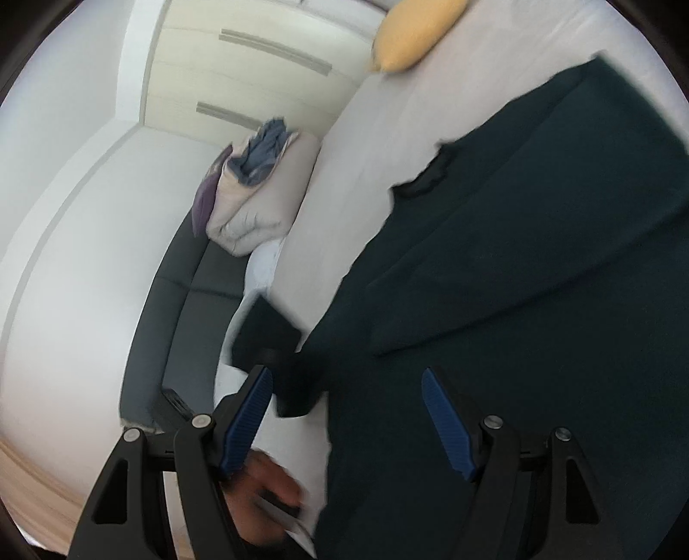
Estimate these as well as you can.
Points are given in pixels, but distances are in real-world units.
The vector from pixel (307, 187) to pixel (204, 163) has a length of 1.66 meters.
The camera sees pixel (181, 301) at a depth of 1.38 meters.
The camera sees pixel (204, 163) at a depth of 2.11 meters.
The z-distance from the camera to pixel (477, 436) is 0.07 meters.
